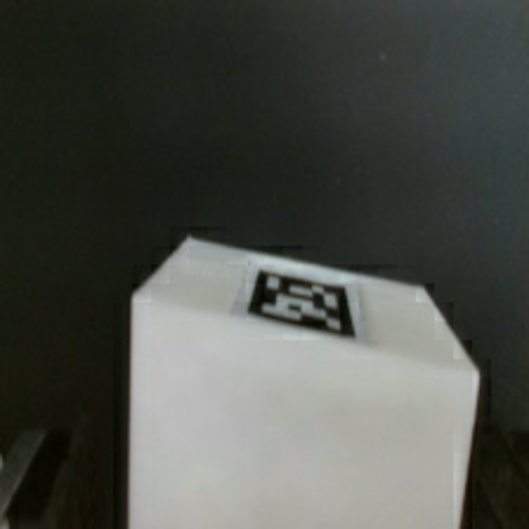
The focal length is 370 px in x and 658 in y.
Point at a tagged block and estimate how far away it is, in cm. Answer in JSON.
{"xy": [296, 402], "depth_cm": 6.5}
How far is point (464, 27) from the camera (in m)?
0.082
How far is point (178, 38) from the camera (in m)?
0.089
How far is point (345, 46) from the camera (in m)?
0.086
